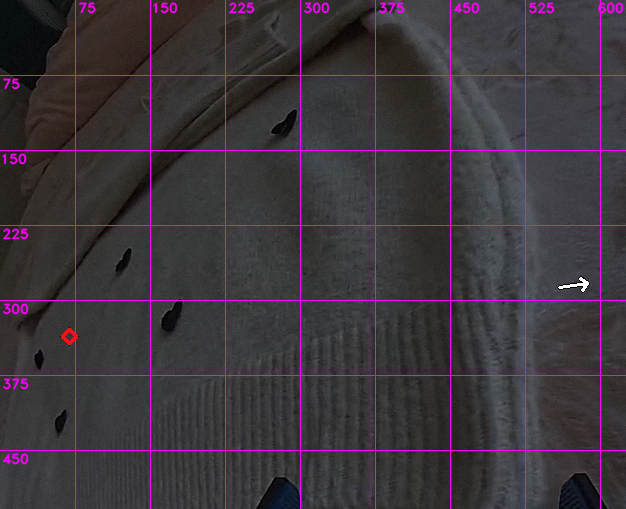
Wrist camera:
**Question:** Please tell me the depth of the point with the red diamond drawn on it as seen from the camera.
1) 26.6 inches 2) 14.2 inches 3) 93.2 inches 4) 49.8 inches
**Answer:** 2)

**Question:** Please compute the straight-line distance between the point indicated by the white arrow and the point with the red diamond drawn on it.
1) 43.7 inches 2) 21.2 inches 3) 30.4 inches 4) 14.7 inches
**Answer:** 4)

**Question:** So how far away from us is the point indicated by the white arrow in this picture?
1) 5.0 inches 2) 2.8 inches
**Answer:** 1)

